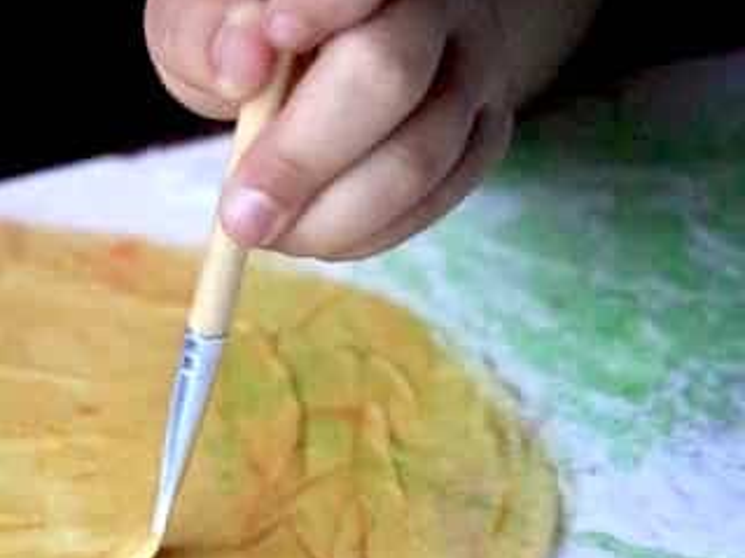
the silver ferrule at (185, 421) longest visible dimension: 3 centimetres
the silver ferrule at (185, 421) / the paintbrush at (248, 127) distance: 5 centimetres
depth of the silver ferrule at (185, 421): 61 centimetres
